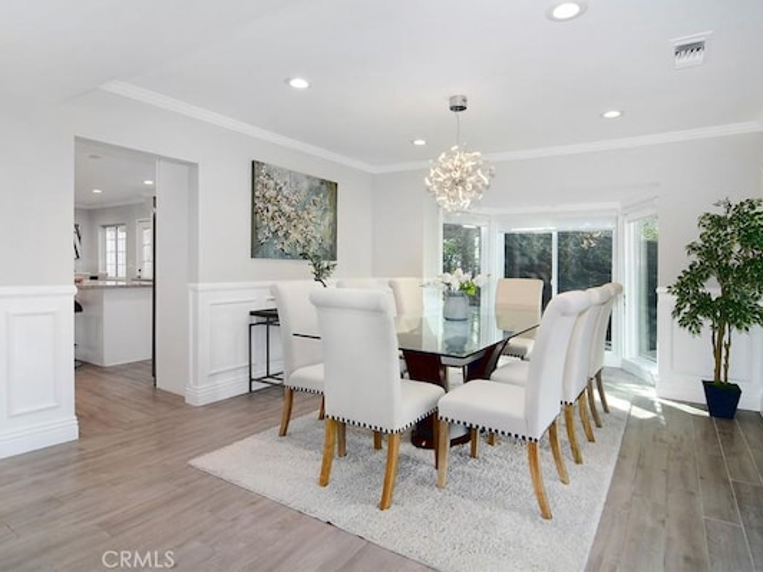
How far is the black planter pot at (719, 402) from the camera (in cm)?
358.8
